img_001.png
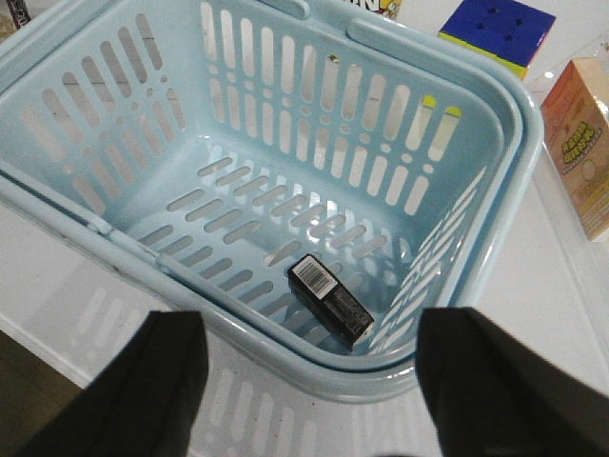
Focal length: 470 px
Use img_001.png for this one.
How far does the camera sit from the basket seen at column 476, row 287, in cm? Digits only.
22.2
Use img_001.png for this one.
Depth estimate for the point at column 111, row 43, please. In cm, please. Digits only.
34.6
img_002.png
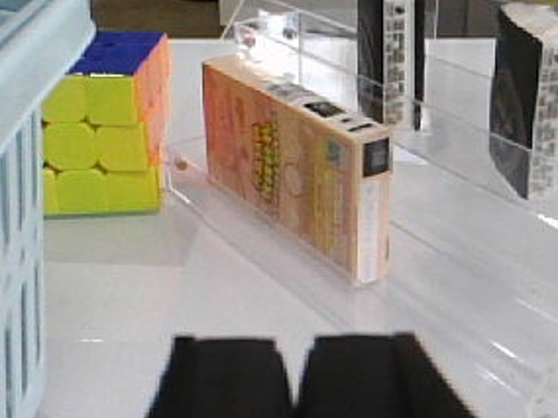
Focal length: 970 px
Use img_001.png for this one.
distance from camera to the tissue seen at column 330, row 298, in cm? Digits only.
34.8
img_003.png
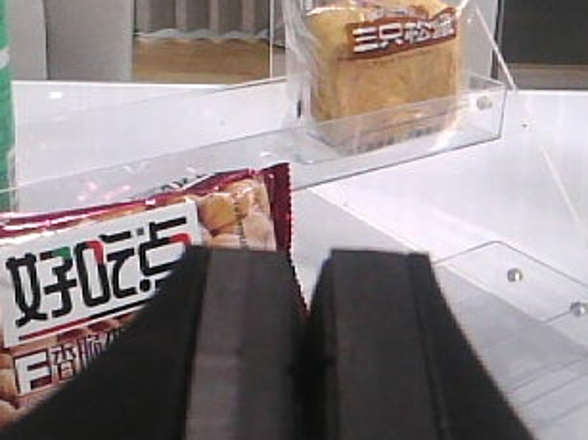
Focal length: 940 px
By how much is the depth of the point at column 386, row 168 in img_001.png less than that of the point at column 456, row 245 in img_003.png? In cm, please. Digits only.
22.8
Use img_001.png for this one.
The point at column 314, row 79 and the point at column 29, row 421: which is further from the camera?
point at column 29, row 421
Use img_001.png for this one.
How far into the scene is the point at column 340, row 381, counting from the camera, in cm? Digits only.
19.8
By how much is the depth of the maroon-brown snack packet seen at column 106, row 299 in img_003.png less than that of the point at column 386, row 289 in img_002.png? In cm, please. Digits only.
15.5
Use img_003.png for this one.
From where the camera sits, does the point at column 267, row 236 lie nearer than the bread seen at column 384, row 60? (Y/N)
Y
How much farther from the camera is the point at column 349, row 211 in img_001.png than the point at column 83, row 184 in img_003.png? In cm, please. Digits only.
7.1
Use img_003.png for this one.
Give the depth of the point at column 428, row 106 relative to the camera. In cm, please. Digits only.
48.2
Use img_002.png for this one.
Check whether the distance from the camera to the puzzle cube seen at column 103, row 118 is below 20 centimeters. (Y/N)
N
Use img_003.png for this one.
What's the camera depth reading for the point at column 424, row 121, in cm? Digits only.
48.4
